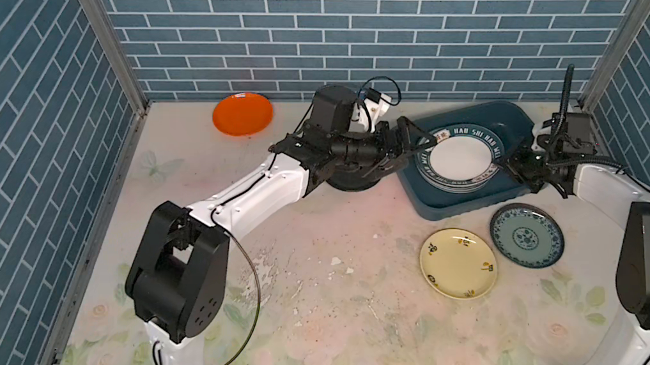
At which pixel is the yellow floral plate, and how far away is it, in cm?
(455, 263), 95.4 cm
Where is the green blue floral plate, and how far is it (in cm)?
(530, 236), 99.0 cm
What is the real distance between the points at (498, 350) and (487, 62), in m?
0.678
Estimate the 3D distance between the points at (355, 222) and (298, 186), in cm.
39.8
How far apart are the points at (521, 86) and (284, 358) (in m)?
0.890
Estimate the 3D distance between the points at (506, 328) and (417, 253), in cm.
21.4
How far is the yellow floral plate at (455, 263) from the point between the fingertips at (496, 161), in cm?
23.4
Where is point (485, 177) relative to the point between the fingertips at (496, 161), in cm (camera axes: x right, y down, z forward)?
-3.1, 3.2, -2.6
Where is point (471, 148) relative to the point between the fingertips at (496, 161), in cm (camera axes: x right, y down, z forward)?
-2.9, -2.6, 9.2
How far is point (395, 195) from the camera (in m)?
1.059
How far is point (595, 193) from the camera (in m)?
0.669
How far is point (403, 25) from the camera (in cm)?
109.5
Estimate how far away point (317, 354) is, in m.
0.842
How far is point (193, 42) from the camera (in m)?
1.145
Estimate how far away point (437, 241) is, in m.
0.973
